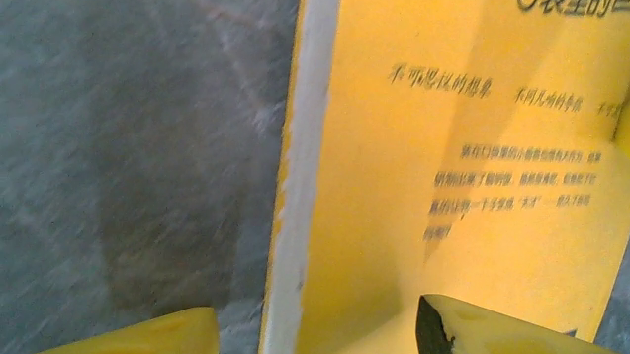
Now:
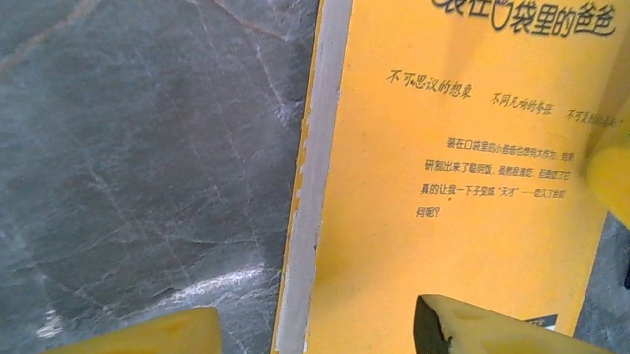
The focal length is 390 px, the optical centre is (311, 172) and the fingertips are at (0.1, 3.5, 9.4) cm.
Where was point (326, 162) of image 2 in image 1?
[313, 181]
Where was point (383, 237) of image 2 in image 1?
[383, 267]
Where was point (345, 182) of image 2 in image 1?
[336, 203]
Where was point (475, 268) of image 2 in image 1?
[488, 289]
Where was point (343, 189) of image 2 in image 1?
[334, 212]
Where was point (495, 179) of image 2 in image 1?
[516, 189]
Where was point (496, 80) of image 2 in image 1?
[521, 72]
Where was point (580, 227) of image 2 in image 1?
[605, 235]
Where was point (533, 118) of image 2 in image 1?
[561, 115]
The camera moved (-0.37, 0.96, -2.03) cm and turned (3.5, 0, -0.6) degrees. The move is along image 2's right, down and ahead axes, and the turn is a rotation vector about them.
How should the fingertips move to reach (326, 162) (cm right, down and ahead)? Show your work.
Match in image 1: (313, 181)
Lens distortion: small
Without the rotation = (313, 181) rotated by (-3.5, 0, 0.6) degrees = (313, 205)
Shift in y = 205 - 162 = 43 px
Pixels from centre = 205 - 172 = 33 px
Depth = (focal length * move down - pixels from centre * move ahead) / shift = (390 * 0.96 - 33 * (-2.03)) / 43 = (374.4 - (-66.99)) / 43 = 441.39 / 43 = 10.3 cm
Right of the camera = (x - centre x) * depth / focal length = (326 - 311) * 10.3 / 390 = 0.4 cm
Down from the camera = (y - centre y) * depth / focal length = (162 - 172) * 10.3 / 390 = -0.3 cm
From the fingertips = (right, down, depth) - fingertips = (0.4, -0.3, 10.3) - (0.1, 3.5, 9.4) = (0.3, -3.8, 0.9) cm
Would closing now pinch that exact spot? no
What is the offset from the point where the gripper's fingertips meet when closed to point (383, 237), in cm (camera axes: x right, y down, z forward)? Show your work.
Match in image 1: (383, 267)
Lens distortion: small
Without the rotation = (383, 267) rotated by (-3.5, 0, 0.6) degrees = (383, 293)
Shift in y = 293 - 237 = 56 px
Pixels from centre = 293 - 172 = 121 px
Depth = (focal length * move down - pixels from centre * move ahead) / shift = (390 * 0.96 - 121 * (-2.03)) / 56 = (374.4 - (-245.63)) / 56 = 620.03 / 56 = 11.1 cm
Right of the camera = (x - centre x) * depth / focal length = (383 - 311) * 11.1 / 390 = 2.0 cm
Down from the camera = (y - centre y) * depth / focal length = (237 - 172) * 11.1 / 390 = 1.9 cm
From the fingertips = (right, down, depth) - fingertips = (2.0, 1.9, 11.1) - (0.1, 3.5, 9.4) = (1.9, -1.6, 1.7) cm
Would closing now pinch that exact spot? no
